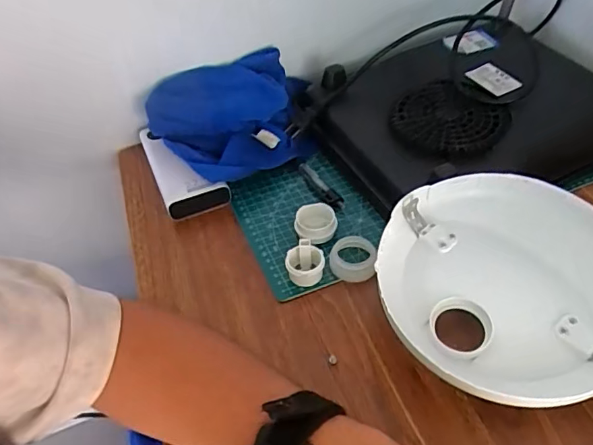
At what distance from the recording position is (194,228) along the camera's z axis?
51.7 centimetres

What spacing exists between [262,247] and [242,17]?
0.38m

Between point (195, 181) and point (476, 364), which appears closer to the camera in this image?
point (476, 364)

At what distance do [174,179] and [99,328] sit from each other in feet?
0.78

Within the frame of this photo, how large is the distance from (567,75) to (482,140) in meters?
0.14

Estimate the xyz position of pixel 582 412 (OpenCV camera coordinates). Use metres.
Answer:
(0.209, 0.139, 0.353)

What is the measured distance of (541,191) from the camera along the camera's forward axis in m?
0.43

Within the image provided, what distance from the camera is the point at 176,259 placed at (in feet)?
1.60

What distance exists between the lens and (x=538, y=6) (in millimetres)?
644

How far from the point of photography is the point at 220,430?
0.29m

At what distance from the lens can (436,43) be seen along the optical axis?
624 mm

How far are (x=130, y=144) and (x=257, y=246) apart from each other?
258 mm

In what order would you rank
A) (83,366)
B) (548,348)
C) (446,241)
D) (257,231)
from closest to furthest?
(83,366) < (548,348) < (446,241) < (257,231)

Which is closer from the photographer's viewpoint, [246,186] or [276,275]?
[276,275]

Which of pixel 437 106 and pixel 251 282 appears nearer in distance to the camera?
pixel 251 282

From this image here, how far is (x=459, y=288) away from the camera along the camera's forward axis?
0.40 metres

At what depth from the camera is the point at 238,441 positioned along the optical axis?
28.5 centimetres

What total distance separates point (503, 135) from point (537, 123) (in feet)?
0.13

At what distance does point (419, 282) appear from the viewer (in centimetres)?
40.8

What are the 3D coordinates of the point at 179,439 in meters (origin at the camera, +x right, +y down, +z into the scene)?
(-0.074, 0.137, 0.314)

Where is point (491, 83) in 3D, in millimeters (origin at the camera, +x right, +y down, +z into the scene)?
(226, -161, 564)

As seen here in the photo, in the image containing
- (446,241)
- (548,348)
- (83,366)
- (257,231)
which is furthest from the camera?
(257,231)

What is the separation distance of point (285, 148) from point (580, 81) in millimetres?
333
